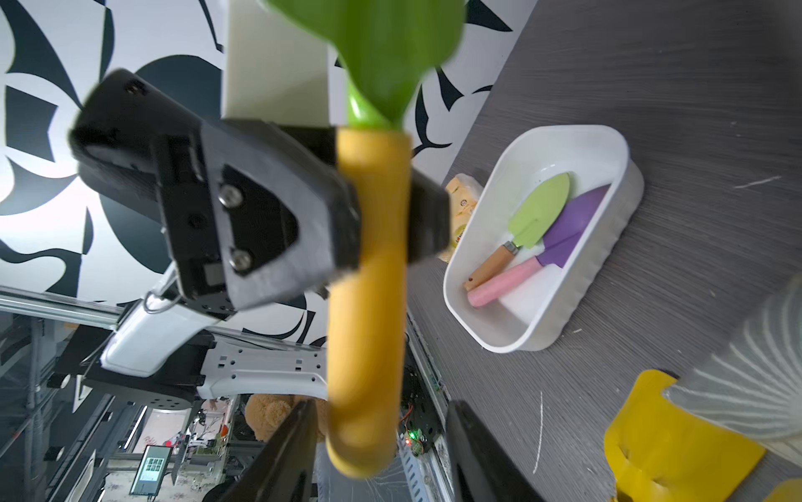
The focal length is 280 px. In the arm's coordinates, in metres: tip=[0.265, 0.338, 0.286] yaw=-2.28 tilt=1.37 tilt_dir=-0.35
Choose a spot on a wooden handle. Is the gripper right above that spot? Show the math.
Wooden handle: pixel (502, 255)
Where the gripper would land: (709, 463)
Error right in the picture: about -0.090 m
Error up in the picture: about 0.227 m
Picture right, in the arm's axes = (cos(yaw), sin(yaw)) = (cos(-2.28), sin(-2.28)) = (-0.651, -0.759)
Picture up, in the arm's axes = (-sin(yaw), cos(yaw)) = (0.759, -0.651)
Move = error right * picture right + error up * picture up = -0.090 * (-0.651, -0.759) + 0.227 * (0.759, -0.651) = (0.231, -0.079) m
Goal = tip + move = (0.265, 0.338) + (0.231, -0.079) = (0.496, 0.259) m
Distance to move = sqrt(0.231^2 + (-0.079)^2) = 0.244 m
Lined up (within 0.02 m)? 0.244 >= 0.02, so no
